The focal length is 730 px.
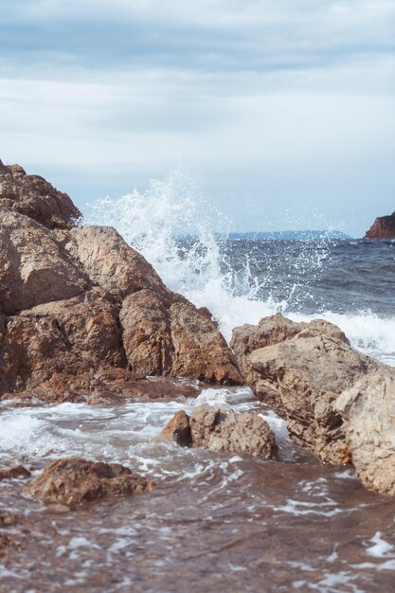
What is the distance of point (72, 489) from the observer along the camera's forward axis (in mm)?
4145

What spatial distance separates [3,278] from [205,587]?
4.64 metres

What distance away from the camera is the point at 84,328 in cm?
718

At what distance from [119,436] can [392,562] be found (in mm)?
2546

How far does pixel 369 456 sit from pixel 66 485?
6.13ft

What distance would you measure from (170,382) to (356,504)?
3.15 metres

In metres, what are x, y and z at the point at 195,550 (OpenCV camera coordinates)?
(-0.01, 1.23, 3.52)

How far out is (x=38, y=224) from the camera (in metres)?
7.98

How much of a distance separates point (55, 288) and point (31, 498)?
11.4ft

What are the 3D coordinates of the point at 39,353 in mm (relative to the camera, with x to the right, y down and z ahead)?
(-1508, 546, 6926)

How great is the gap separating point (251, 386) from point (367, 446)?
6.22 feet

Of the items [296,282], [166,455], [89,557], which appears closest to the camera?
[89,557]

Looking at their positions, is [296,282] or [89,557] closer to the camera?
[89,557]

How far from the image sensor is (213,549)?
3.53 m

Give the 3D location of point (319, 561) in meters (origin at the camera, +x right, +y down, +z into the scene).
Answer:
(0.57, 1.24, 3.42)

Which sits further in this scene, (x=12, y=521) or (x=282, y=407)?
(x=282, y=407)

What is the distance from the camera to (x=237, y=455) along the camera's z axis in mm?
5035

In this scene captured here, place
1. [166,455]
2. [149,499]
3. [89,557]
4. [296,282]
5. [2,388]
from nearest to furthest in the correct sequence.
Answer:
[89,557], [149,499], [166,455], [2,388], [296,282]

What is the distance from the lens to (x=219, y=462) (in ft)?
16.0

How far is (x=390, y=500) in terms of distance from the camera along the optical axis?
14.1ft

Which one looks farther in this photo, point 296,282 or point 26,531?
point 296,282

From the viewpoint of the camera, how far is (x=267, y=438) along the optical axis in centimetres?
511

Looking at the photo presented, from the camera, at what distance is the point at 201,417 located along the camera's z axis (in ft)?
17.3
